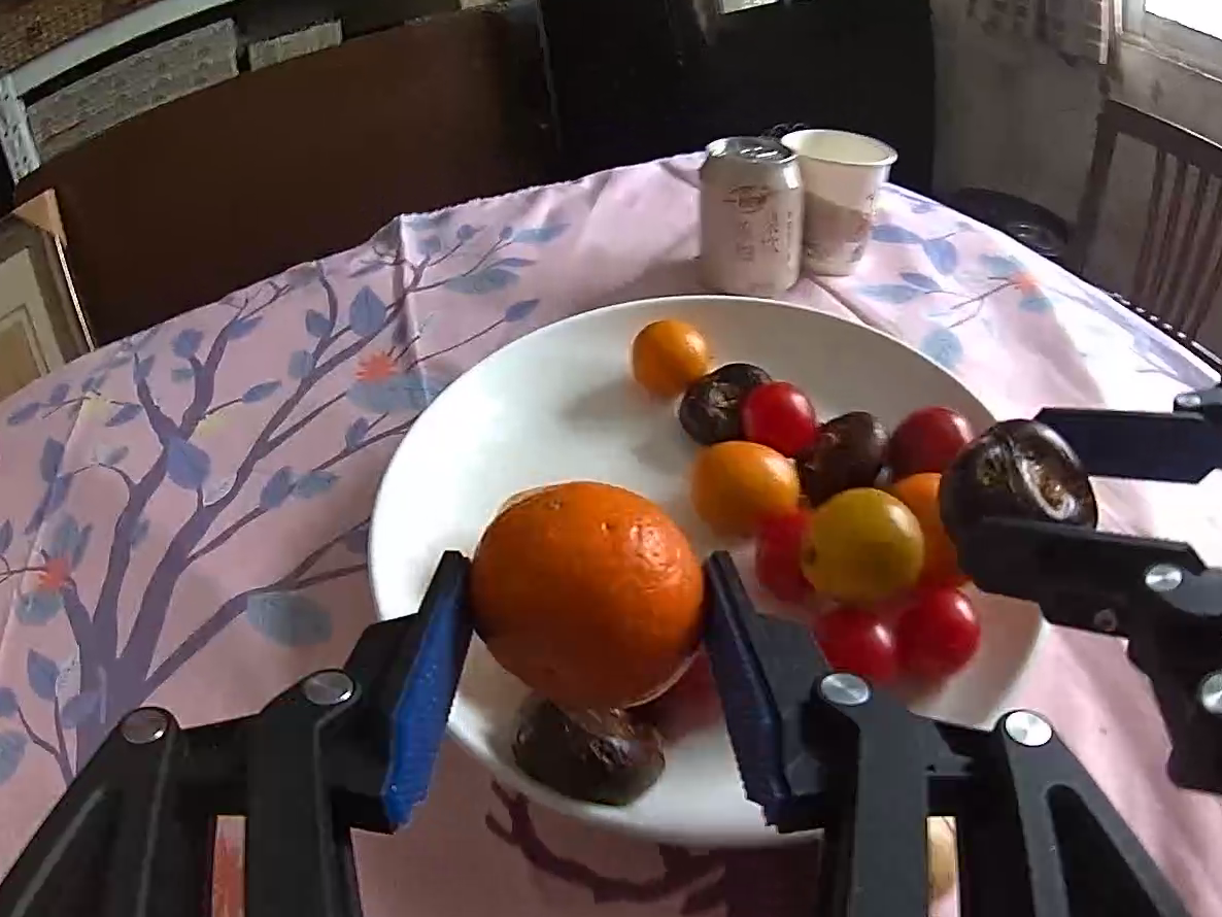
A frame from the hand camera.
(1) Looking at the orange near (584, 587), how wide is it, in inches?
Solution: About 1.6in
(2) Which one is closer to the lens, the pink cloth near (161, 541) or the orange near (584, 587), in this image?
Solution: The orange
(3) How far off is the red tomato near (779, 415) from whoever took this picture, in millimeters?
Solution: About 239mm
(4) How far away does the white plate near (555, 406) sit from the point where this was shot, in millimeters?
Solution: About 296mm
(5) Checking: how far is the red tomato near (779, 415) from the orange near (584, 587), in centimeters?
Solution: About 16.4cm
